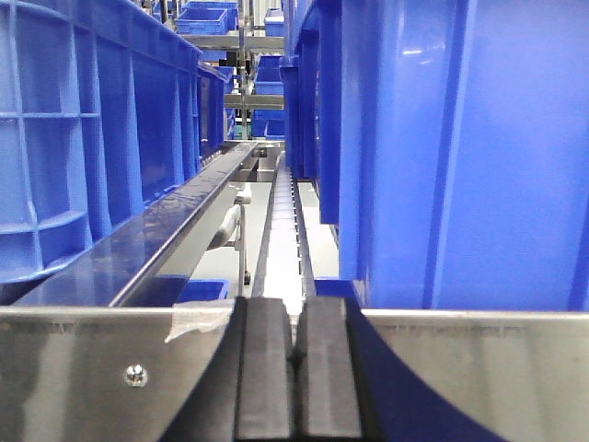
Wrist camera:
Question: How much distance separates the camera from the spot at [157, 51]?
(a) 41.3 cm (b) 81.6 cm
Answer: a

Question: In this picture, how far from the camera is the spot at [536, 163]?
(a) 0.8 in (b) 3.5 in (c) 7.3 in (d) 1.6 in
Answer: c

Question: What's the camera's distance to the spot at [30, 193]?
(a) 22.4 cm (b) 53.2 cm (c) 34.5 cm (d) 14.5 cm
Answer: a

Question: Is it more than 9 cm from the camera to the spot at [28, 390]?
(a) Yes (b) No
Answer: a

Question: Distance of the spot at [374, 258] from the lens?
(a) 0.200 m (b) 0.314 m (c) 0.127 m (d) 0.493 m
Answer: a

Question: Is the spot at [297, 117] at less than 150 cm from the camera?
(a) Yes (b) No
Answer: a

